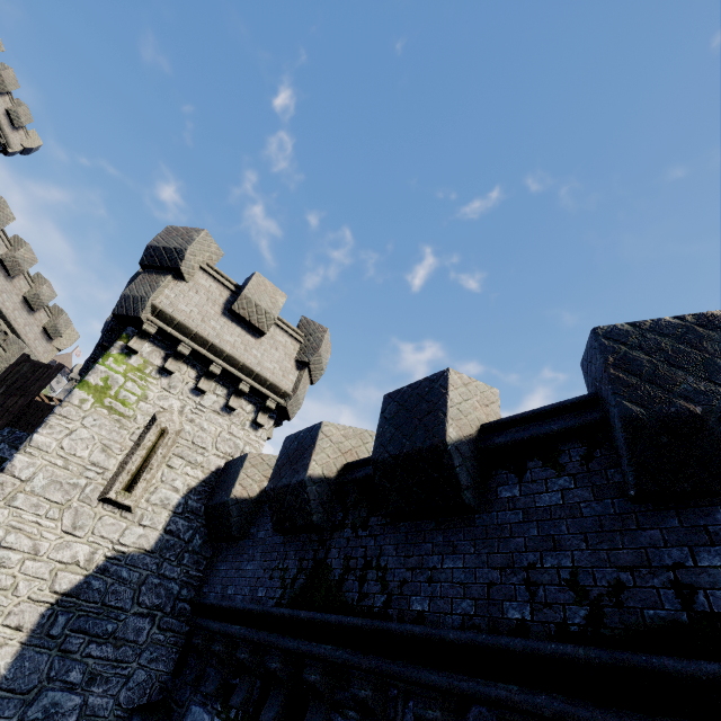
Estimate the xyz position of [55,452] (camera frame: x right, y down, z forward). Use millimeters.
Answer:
(-6479, 1952, 7664)

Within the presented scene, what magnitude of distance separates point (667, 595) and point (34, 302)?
32685mm

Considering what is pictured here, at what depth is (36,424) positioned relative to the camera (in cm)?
956

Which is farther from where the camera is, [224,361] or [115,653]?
[224,361]

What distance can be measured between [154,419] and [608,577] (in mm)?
9522

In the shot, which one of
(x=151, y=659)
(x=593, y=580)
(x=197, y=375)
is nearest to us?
(x=593, y=580)

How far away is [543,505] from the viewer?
12.9 feet

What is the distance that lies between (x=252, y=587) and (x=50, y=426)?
218 inches

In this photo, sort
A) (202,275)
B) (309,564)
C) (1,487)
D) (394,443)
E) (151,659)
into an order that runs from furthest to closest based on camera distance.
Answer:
(202,275) > (151,659) > (1,487) > (309,564) > (394,443)

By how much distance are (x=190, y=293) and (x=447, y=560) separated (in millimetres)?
9859

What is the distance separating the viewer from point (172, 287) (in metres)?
10.4

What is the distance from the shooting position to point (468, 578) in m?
4.07

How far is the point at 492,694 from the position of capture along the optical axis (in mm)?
3354

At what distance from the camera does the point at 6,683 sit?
6.12m

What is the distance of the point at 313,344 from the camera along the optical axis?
13016 mm

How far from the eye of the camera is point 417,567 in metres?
4.61

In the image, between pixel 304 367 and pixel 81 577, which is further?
pixel 304 367

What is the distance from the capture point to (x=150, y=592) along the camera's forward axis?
7.89 meters

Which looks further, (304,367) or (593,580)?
(304,367)

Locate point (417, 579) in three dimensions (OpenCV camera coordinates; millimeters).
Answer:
(712, 2742, 4512)

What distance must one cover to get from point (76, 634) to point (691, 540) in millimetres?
9790

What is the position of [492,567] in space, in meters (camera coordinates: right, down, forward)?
(1.45, 2.26, 3.94)

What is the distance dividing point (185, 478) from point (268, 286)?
6459mm
